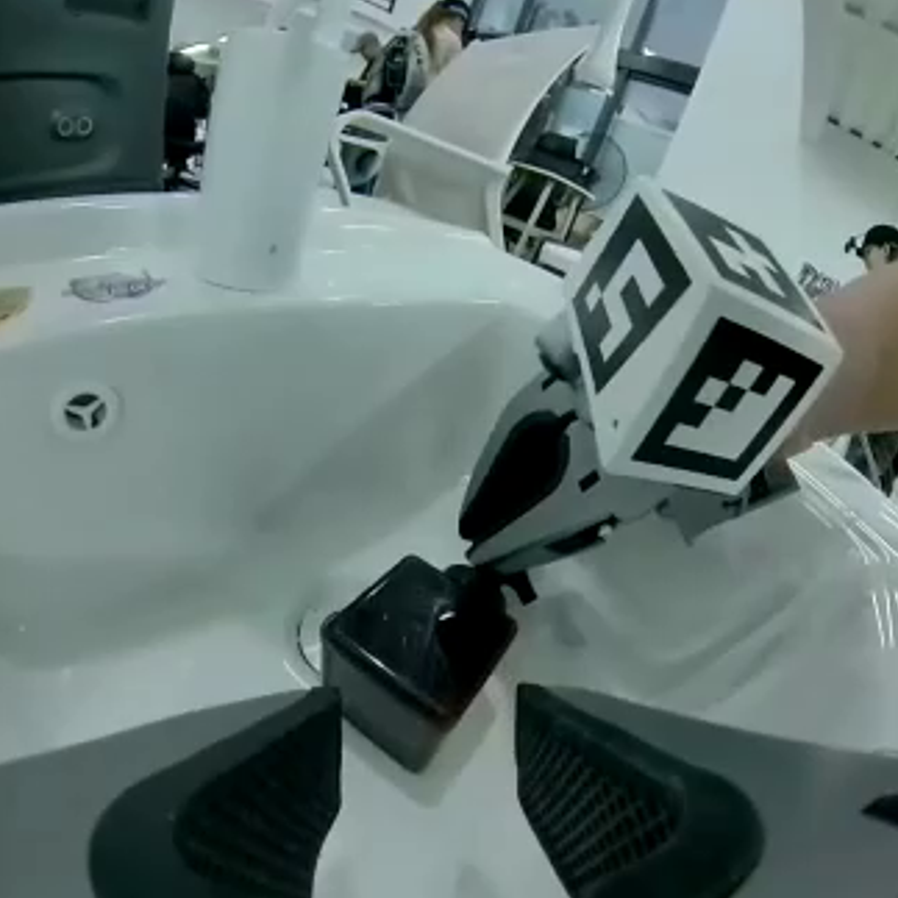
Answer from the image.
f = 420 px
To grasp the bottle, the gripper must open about 7.2 cm.
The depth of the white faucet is 14.0 cm.
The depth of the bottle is 18.8 cm.
